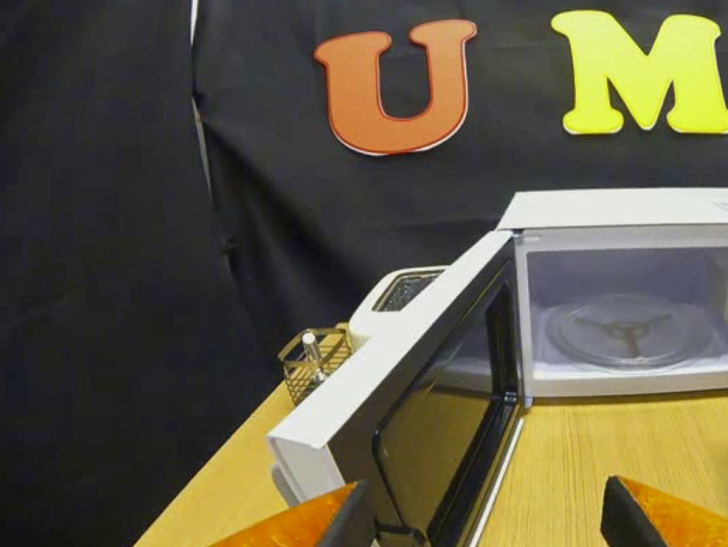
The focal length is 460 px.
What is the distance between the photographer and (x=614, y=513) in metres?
0.105

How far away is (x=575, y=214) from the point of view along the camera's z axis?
436 millimetres

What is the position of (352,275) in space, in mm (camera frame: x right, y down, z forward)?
(-23, 4, 884)

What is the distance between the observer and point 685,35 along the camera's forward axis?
0.577m

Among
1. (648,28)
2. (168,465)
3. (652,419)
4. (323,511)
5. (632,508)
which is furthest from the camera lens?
(168,465)

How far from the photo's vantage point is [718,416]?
360 millimetres

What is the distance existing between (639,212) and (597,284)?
7.96 inches

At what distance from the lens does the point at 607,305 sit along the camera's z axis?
0.581m

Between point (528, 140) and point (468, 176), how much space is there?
0.441 ft

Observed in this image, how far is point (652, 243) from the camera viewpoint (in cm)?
36.4

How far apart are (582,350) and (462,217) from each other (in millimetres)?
386

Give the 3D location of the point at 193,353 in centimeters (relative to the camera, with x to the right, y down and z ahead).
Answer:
(-34.5, 16.6, 83.4)

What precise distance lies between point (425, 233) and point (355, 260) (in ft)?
0.488

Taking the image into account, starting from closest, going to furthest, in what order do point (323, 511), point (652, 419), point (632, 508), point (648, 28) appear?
point (632, 508) → point (323, 511) → point (652, 419) → point (648, 28)

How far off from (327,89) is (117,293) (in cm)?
56.1

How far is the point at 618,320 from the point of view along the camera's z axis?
1.775 feet

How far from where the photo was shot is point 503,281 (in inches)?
15.29

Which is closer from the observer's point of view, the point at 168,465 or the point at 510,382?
the point at 510,382

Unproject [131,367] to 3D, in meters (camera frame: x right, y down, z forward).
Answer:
(-0.438, 0.177, 0.731)

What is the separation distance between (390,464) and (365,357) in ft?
0.208

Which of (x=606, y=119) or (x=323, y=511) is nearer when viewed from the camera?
(x=323, y=511)

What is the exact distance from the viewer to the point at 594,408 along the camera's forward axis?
0.450 meters
